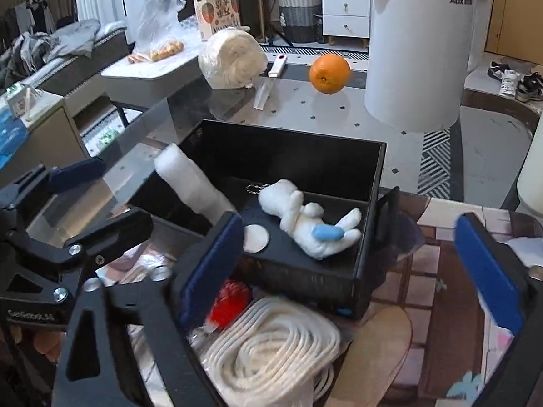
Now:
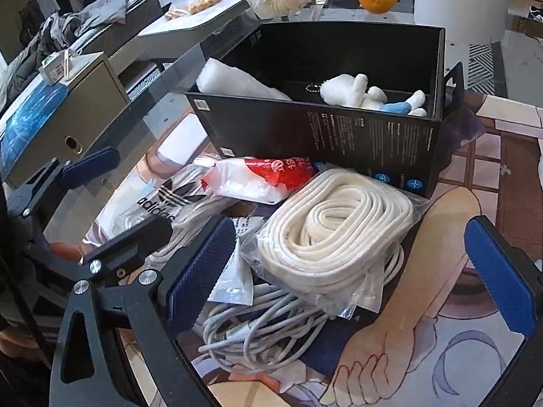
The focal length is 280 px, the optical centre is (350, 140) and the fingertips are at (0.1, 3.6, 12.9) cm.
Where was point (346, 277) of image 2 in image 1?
[275, 405]
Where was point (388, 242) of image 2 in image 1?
[314, 374]
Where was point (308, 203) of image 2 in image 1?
[240, 338]
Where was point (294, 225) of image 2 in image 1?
[229, 357]
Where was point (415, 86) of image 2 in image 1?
[355, 197]
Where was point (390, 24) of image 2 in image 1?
[331, 136]
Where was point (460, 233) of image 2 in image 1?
[389, 354]
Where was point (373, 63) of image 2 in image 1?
[315, 171]
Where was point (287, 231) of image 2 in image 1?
[223, 364]
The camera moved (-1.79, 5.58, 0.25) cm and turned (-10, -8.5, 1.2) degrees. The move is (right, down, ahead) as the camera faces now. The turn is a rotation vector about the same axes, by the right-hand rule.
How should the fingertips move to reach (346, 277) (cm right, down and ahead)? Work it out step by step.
In image 1: (275, 405)
Lens distortion: too large to triangulate
Depth by eye: about 11.1 cm
Right of the camera: about -0.2 cm
Down from the camera: about 6.0 cm
Offset = (right, down, depth) - fingertips = (-0.2, 6.0, 11.1) - (0.1, 3.6, 12.9) = (-0.3, 2.4, -1.8) cm
If I closed now, would that point be between the fingertips? maybe
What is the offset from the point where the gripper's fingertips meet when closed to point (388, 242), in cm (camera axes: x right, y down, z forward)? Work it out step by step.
In image 1: (314, 374)
Lens distortion: too large to triangulate
Depth by eye: about 13.1 cm
Right of the camera: about 1.9 cm
Down from the camera: about 5.0 cm
Offset = (right, down, depth) - fingertips = (1.9, 5.0, 13.1) - (0.1, 3.6, 12.9) = (1.8, 1.4, 0.2) cm
If I closed now, would that point be between the fingertips? maybe
